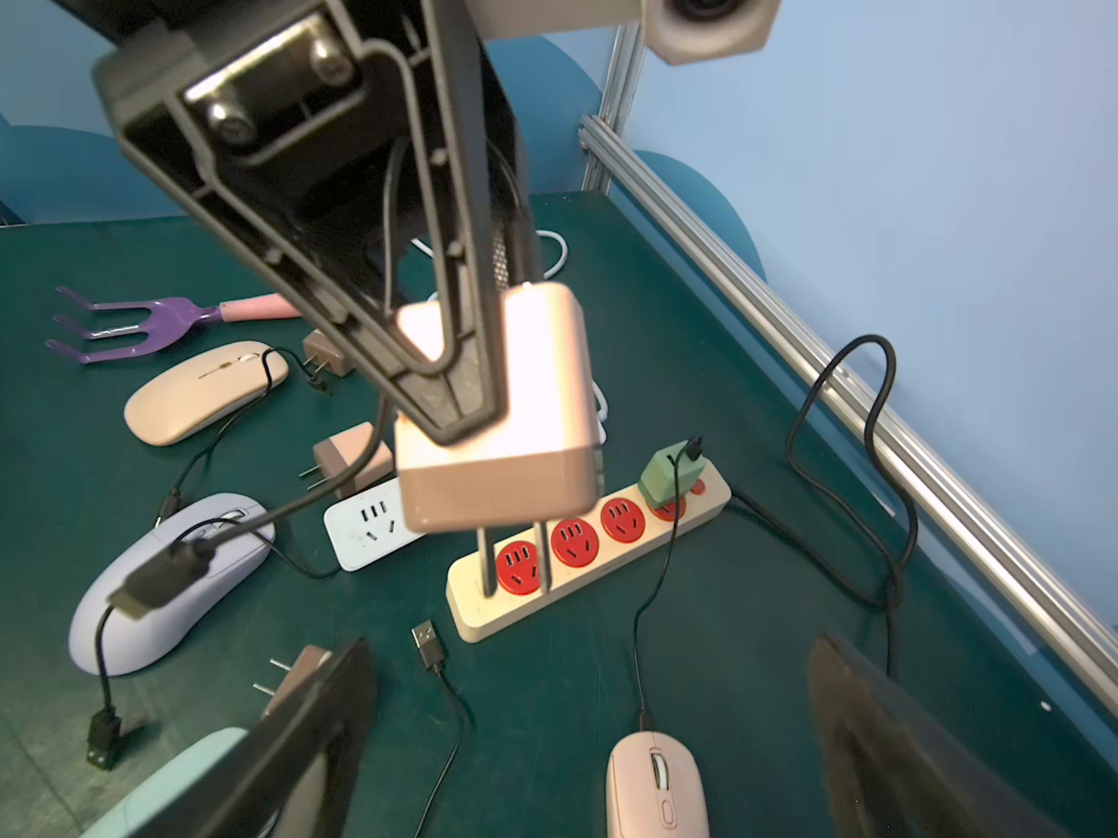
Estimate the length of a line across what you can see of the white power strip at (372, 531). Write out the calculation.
True span: about 4.6 cm
Edge pixels: (355, 495), (384, 556)
Span in the image = sqrt((384 - 355)^2 + (556 - 495)^2) = 68 px
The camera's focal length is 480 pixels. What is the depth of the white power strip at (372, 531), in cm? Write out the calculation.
Distance = focal length * true span / span in the image = 480 * 4.6 / 68 = 32.5 cm
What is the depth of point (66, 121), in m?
0.484
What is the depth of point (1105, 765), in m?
0.388
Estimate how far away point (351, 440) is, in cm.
39.2
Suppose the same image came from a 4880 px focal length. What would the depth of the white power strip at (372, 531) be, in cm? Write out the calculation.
Distance = focal length * true span / span in the image = 4880 * 4.6 / 68 = 330.1 cm
